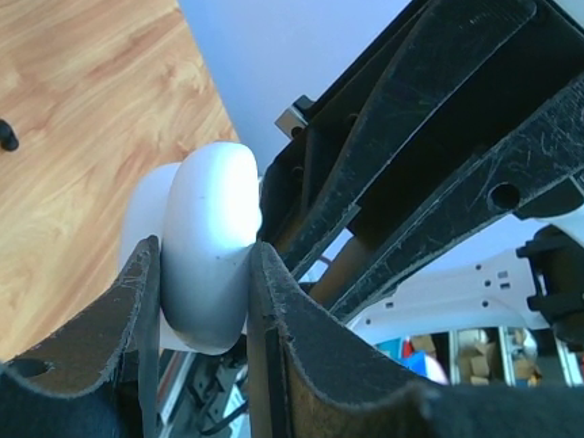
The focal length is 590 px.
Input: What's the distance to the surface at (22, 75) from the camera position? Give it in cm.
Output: 45.9cm
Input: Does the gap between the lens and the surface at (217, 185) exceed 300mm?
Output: nope
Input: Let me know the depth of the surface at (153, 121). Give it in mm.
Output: 640mm
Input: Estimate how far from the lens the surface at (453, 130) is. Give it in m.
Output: 0.181m
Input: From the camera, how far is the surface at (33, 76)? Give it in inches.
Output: 18.5in
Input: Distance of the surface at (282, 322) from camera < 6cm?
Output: nope
